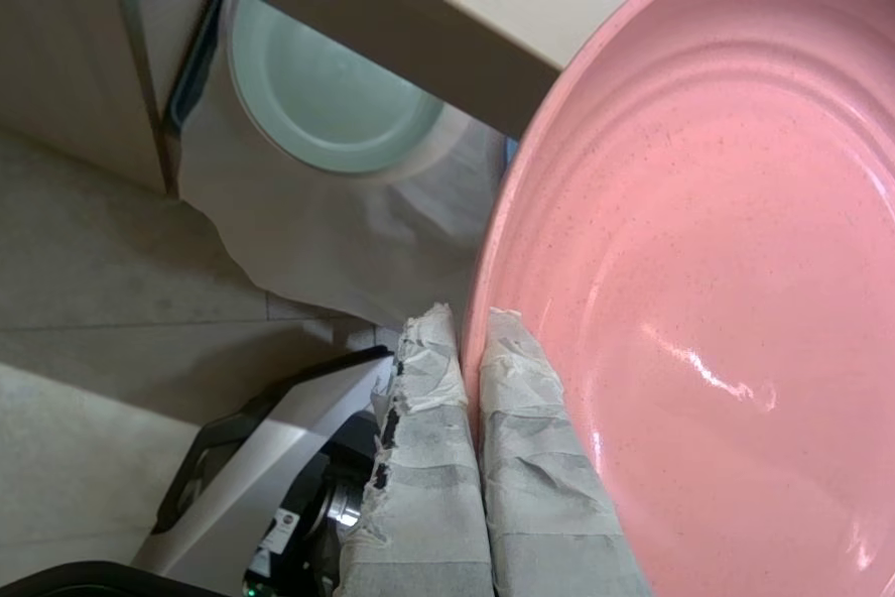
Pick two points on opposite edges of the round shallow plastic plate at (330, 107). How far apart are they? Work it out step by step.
Real size ≈ 17.5 cm
Edge pixels: (230, 52), (411, 152)
Size in pixels = √((411 - 230)² + (152 - 52)²) = 207 px
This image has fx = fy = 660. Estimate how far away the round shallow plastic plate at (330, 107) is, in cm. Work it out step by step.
Distance = focal length · real size / size in pixels = 660 · 17.5 / 207 = 55.8 cm
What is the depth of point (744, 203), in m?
0.168
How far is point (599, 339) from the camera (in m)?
0.161
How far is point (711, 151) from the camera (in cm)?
16.4
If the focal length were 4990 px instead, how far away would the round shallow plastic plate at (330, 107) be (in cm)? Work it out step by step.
Distance = focal length · real size / size in pixels = 4990 · 17.5 / 207 = 421.9 cm
